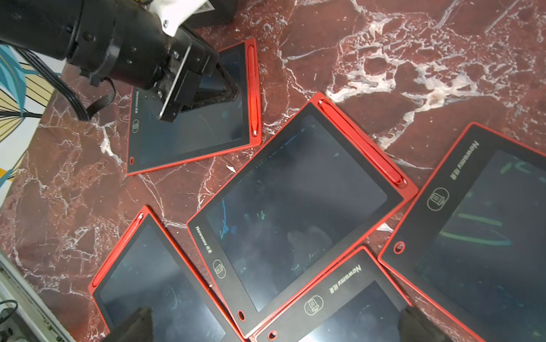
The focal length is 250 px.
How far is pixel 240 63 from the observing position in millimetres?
337

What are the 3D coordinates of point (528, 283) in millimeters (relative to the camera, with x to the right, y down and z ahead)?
(194, 80, 187)

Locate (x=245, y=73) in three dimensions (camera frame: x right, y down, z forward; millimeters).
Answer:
(-37, -119, 330)

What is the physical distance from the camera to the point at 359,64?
0.28 meters

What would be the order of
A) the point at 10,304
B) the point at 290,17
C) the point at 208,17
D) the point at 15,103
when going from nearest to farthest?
the point at 290,17, the point at 208,17, the point at 10,304, the point at 15,103

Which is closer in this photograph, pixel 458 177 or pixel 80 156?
pixel 458 177

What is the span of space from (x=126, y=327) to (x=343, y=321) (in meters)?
0.20

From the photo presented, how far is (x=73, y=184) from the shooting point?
1.382 ft

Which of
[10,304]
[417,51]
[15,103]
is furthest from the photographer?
[15,103]

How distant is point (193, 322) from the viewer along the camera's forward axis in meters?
0.28

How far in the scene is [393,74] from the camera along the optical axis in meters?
0.26

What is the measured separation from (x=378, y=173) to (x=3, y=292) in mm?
635

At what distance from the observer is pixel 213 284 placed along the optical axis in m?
0.28

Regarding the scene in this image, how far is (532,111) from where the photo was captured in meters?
0.21

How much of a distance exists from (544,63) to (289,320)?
315mm

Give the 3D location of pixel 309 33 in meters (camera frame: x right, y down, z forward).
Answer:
(0.045, -0.158, 0.311)

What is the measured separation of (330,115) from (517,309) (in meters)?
0.22

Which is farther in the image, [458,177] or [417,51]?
[417,51]

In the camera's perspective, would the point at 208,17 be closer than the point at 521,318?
No

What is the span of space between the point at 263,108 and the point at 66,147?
1.279 feet

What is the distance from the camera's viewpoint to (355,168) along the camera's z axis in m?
0.25

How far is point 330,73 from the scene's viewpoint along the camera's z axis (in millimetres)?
289

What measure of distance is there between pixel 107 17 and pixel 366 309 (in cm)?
29.1
